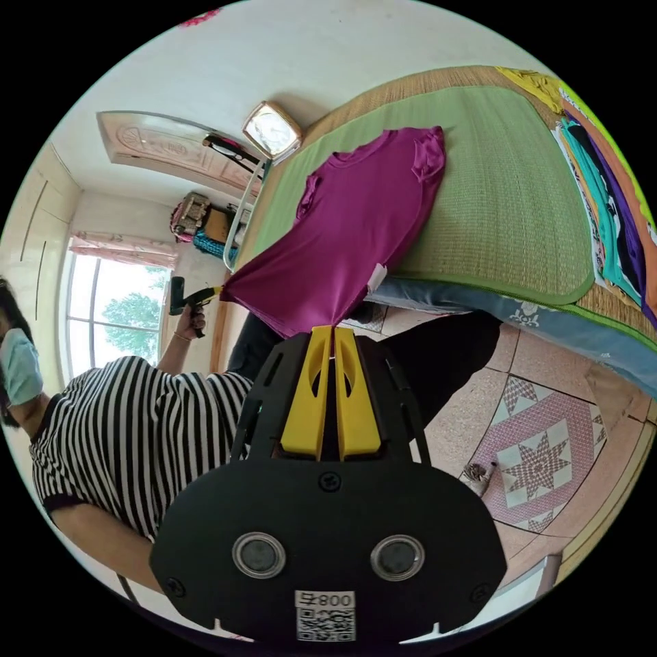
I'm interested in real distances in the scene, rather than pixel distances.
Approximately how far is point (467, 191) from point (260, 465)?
40.1 centimetres

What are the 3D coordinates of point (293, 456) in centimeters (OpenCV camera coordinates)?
(-1.3, 4.3, 5.8)

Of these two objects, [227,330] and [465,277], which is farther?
[227,330]

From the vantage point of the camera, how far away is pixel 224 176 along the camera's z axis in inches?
48.88

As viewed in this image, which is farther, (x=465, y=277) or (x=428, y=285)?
(x=428, y=285)

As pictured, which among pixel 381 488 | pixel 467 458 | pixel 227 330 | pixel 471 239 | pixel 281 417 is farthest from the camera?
pixel 227 330

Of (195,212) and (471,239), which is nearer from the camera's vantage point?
(471,239)

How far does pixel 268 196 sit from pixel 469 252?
3.180 feet

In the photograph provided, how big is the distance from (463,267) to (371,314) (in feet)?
2.12

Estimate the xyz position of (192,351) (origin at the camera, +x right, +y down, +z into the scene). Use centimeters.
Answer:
(-199.0, 26.4, 234.3)

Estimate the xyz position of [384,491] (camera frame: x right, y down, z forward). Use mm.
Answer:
(15, 44, 41)

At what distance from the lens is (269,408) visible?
0.07 meters

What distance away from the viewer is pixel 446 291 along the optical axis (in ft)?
0.84

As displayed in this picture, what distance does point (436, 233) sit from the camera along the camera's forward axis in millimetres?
257

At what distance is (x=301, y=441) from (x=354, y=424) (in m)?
0.02

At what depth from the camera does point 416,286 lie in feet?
0.97

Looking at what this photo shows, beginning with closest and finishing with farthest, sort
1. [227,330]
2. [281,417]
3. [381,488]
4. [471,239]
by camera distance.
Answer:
[381,488], [281,417], [471,239], [227,330]

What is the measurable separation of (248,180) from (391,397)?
1.99 meters

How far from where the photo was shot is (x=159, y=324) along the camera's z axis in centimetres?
203.0

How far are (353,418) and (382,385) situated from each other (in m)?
0.02

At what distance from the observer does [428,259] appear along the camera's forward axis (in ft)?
0.87

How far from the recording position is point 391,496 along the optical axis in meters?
0.04

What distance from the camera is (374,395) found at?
7.6 cm
